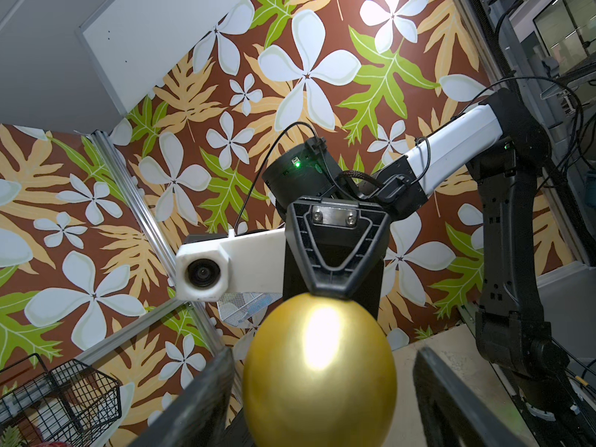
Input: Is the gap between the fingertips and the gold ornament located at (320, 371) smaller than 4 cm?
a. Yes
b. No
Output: a
